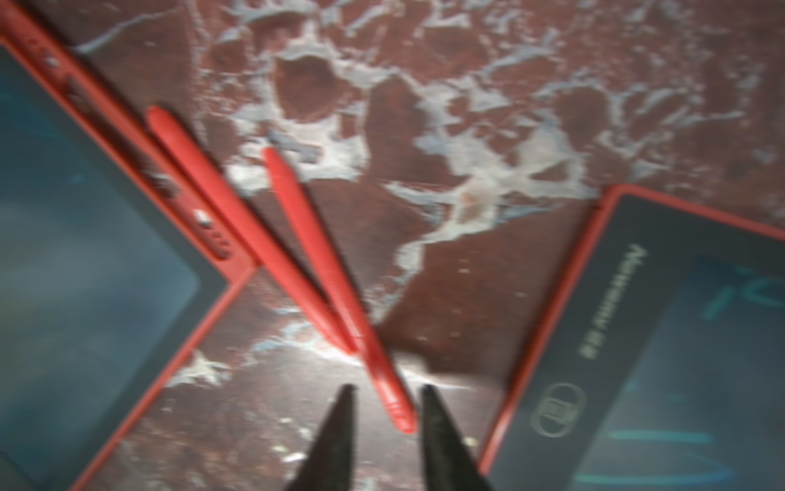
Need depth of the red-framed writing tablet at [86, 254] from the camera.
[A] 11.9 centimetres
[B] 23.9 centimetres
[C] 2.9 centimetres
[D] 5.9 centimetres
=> [A]
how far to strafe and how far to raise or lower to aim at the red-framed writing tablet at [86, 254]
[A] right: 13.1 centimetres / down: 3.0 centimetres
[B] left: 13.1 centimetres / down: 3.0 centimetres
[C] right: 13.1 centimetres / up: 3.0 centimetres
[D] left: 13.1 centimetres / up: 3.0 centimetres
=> [D]
